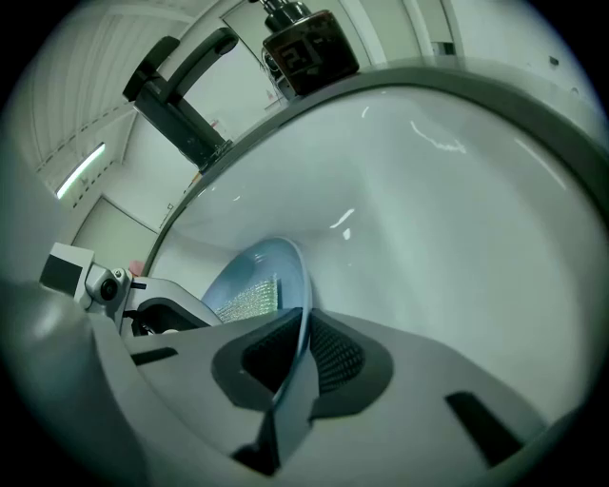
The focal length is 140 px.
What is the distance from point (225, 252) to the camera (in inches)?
9.56

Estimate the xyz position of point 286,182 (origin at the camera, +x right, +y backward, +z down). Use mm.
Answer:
(-21, -149, -63)

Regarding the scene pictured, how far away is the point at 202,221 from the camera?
8.13 inches

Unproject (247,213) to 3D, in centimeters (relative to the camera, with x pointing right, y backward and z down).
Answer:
(-8.0, -18.7, -3.6)

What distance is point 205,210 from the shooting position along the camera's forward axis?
19.1 cm

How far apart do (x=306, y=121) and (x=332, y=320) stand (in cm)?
15.8

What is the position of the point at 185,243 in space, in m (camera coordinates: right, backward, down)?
(-0.249, -0.243, 0.008)

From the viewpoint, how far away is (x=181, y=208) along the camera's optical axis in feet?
0.641

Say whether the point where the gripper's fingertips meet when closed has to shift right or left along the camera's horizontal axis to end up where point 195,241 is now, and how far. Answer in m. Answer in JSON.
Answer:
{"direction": "left", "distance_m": 0.209}

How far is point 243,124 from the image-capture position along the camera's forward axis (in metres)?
1.958

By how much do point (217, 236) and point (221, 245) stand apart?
0.021 metres

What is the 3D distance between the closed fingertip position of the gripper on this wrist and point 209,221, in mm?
196

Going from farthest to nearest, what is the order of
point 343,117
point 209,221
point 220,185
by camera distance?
point 209,221
point 220,185
point 343,117

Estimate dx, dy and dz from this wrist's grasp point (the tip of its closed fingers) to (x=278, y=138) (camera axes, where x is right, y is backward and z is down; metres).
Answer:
(-0.020, -0.012, -0.150)

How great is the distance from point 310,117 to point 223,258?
25.4cm

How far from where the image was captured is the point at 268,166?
0.138m

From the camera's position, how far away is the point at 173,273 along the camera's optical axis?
22.4 cm

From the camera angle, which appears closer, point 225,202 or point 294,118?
point 294,118

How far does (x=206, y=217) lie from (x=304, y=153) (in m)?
0.181

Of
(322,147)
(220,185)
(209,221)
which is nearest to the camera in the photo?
(322,147)

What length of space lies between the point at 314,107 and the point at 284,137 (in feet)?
0.124

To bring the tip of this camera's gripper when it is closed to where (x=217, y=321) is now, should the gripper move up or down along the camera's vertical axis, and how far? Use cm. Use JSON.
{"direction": "down", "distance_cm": 2.4}

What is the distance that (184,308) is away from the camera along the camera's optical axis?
0.326 feet

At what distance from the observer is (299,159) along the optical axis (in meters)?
0.129

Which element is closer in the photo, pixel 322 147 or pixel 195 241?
pixel 322 147

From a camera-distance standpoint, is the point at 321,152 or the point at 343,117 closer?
the point at 343,117

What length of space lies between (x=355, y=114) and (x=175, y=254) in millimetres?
369
